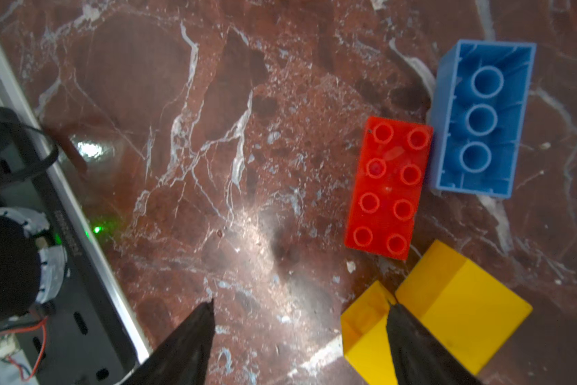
Input: Which has fewer pixel columns between it and the image's right edge: the blue brick near (x=482, y=118) or the red eight-stud brick near (x=389, y=189)? Return JSON.
Output: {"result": "the blue brick"}
Input: Rejecting the object shown lower in the frame, which of the blue brick near (x=482, y=118) or the yellow brick near (x=466, y=305) would be chosen? Return JSON.
Output: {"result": "the blue brick"}
Input: After a top-bottom mirror of this image, would the blue brick near (x=482, y=118) sit in the right or left half? Return JSON.
Output: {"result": "right"}
Input: Which way should the gripper drift, right or left, to steer clear of the yellow brick near (x=466, y=305)? Return JSON.
Output: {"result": "left"}
